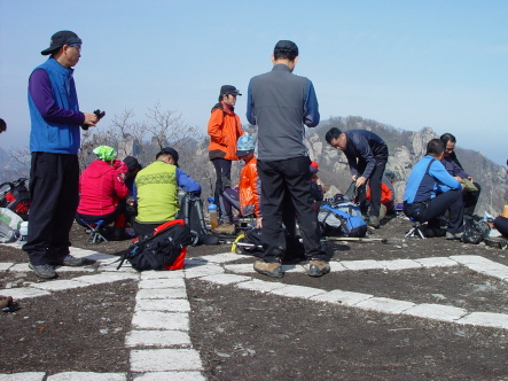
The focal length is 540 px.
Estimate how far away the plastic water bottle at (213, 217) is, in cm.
756.2
